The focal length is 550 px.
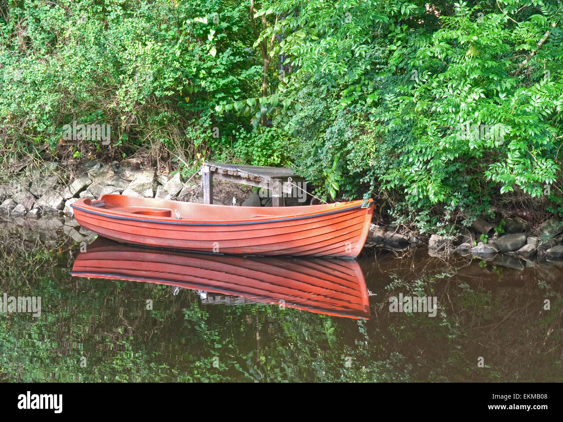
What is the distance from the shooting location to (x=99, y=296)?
264 inches

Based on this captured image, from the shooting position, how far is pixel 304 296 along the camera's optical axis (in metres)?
6.62

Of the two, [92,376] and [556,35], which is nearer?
[92,376]

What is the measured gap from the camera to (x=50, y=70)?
12057 mm

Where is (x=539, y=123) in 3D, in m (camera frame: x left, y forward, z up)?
(-3.08, 6.60, 1.05)

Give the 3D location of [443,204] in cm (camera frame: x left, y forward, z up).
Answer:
(-266, 911, 11)

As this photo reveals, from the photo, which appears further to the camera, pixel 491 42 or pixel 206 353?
pixel 491 42

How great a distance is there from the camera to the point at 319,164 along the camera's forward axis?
30.4 feet

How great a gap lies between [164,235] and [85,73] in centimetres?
517

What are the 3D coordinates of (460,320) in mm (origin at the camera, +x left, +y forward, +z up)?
(-1890, 5828, -1157)

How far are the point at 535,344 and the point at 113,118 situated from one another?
35.6ft

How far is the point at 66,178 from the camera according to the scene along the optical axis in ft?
44.0

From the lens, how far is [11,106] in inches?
483

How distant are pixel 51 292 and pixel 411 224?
18.6 feet

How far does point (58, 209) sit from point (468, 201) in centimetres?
923

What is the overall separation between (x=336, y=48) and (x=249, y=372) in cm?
529

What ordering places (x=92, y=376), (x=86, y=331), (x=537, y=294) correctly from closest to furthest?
(x=92, y=376)
(x=86, y=331)
(x=537, y=294)

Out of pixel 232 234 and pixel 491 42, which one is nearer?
pixel 491 42

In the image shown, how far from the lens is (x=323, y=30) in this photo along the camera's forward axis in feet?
28.1

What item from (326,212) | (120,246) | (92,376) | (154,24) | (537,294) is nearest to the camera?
(92,376)

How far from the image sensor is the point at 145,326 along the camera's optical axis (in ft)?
18.6

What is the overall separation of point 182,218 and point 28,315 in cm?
359

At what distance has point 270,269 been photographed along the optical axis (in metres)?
7.99
